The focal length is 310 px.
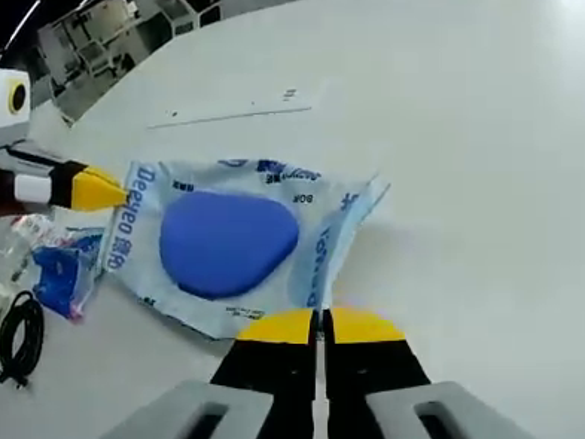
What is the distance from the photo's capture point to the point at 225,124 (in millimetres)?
370

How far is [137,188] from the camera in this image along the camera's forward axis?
23.7 cm

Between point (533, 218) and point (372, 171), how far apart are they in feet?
0.425

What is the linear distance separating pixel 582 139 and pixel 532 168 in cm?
7.2

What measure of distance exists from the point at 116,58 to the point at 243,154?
4657mm

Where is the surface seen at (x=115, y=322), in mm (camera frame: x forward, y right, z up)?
(228, -150, -93)

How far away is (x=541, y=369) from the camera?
0.369 ft

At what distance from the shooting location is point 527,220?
166 millimetres

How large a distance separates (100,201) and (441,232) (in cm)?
24.8

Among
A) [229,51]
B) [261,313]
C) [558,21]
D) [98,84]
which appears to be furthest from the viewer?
[98,84]

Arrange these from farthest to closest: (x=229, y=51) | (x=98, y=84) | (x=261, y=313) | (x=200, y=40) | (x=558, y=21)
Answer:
(x=98, y=84) → (x=200, y=40) → (x=229, y=51) → (x=558, y=21) → (x=261, y=313)

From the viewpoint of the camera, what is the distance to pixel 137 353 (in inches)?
7.98

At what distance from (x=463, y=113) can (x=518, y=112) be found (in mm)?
56

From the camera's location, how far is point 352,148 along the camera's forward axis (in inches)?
10.53

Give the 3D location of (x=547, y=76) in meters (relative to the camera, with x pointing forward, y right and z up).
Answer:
(0.235, 0.282, 0.145)

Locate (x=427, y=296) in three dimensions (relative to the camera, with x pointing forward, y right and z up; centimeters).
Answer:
(16.7, 7.7, -4.7)

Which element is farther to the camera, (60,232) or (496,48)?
(60,232)

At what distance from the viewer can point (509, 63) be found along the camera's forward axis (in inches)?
10.61

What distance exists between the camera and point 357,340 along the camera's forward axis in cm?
8.5

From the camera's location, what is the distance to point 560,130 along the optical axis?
7.55 inches

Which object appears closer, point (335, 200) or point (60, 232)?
point (335, 200)

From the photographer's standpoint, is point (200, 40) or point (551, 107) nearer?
point (551, 107)

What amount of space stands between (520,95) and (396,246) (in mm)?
211
